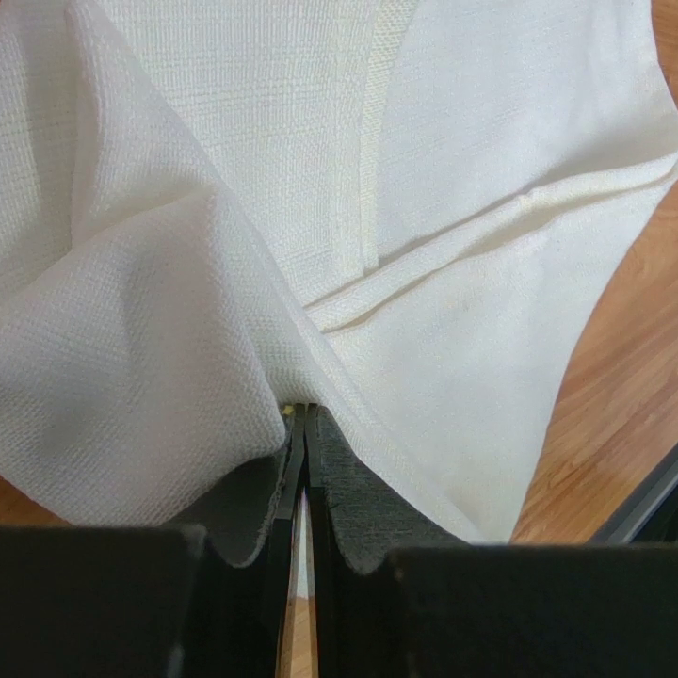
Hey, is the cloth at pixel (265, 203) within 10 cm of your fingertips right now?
Yes.

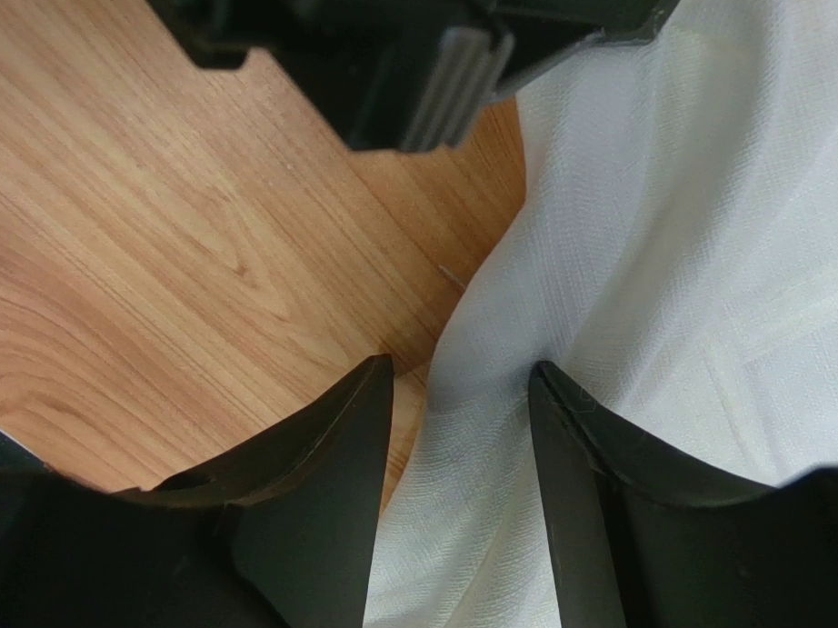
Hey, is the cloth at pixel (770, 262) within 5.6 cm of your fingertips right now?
No.

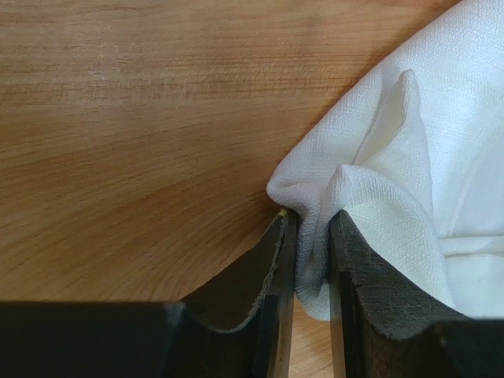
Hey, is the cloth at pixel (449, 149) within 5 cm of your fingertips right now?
No.

